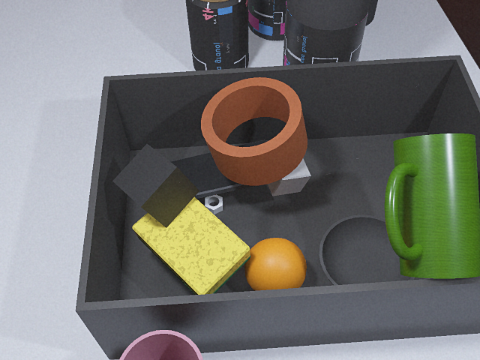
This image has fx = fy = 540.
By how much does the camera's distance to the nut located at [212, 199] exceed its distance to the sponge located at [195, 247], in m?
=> approximately 0.113 m
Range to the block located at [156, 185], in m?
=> approximately 0.470 m
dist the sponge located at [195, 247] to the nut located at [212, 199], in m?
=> approximately 0.120 m
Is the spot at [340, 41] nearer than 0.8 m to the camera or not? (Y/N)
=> Y
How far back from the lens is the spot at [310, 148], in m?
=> approximately 0.652 m
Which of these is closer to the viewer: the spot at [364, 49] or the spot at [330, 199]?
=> the spot at [330, 199]
